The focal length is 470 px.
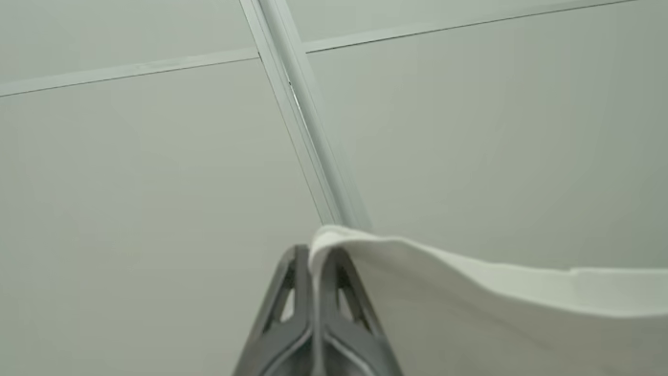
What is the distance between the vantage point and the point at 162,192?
22.91 inches

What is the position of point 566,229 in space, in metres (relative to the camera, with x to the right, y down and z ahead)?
(0.319, 0.057, 0.647)

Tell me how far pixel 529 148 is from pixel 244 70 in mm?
417

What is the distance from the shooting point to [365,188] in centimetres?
61.1

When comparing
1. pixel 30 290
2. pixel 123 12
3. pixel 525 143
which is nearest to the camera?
pixel 30 290

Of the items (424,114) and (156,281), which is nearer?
(156,281)

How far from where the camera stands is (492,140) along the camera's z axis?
0.670 m

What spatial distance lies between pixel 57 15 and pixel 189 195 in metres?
0.285

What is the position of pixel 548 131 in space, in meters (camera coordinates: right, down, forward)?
(0.313, -0.082, 0.696)

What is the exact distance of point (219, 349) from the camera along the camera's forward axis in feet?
1.787

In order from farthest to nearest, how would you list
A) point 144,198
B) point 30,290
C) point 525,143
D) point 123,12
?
point 525,143 → point 123,12 → point 144,198 → point 30,290

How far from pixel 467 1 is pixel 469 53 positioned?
0.097 metres

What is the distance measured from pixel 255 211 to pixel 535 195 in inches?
15.10

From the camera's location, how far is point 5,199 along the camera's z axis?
0.523 metres

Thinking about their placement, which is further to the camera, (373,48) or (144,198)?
(373,48)

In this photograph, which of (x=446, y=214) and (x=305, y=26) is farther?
(x=305, y=26)

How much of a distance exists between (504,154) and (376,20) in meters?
0.266

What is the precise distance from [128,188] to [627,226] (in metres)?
0.683

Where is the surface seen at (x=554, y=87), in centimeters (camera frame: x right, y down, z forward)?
(33.3, -15.2, 72.7)

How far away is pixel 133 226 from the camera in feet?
1.836

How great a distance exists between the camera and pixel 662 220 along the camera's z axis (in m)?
0.693

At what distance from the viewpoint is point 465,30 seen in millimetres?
724

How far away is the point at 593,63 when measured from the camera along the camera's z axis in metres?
0.767
